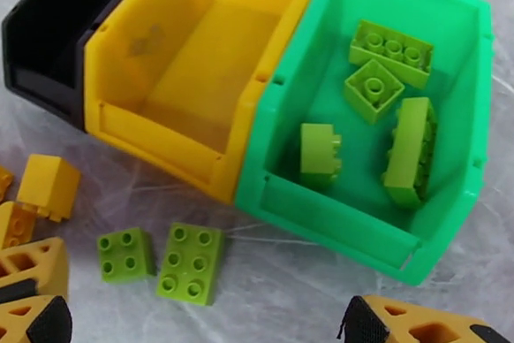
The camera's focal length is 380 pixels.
<question>Is it false that the black bin at [48, 28] sits left of the photo's centre? Format: JSON</question>
<answer>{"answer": "no"}</answer>
<question>If you stood opposite the camera facing the lens, which side is the black bin at [48, 28] on, left or right? Format: JSON</question>
<answer>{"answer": "right"}</answer>
